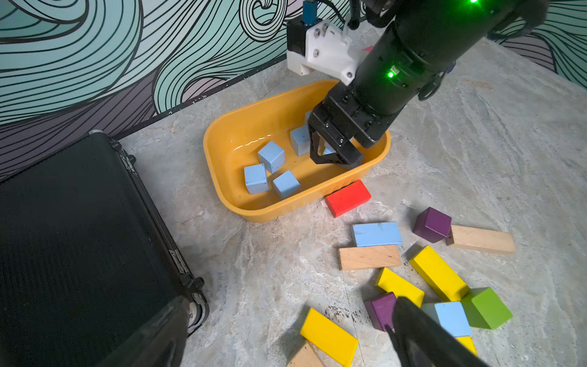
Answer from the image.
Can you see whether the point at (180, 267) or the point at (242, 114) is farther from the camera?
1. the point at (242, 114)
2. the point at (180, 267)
1
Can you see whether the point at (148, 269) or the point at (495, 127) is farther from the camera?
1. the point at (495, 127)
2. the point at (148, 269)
1
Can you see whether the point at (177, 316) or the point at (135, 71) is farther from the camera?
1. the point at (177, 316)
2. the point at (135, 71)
2
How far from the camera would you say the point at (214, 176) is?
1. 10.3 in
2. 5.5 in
1
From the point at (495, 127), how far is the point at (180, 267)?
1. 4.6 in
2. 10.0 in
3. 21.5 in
3
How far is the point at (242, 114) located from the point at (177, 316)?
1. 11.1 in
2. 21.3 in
1
